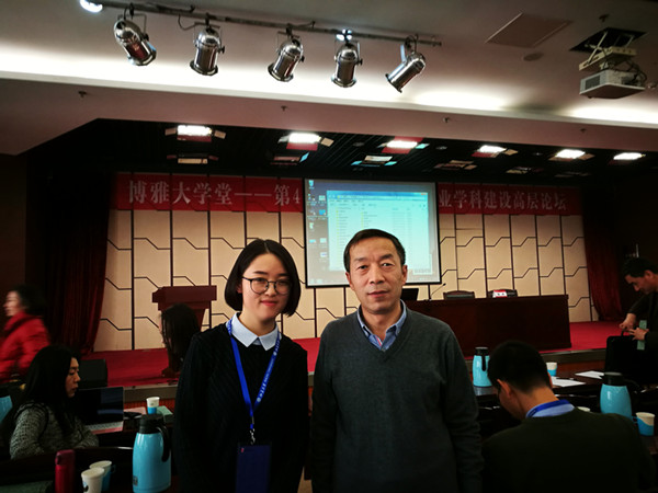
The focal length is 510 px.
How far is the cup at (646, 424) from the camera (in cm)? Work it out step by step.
Opposite edges: (645, 412), (645, 436)
Real size ≈ 11.4 cm
Apparent size = 436 − 412 = 24 px
Depth = focal length × real size / apparent size = 510 × 11.4 / 24 = 242.2 cm
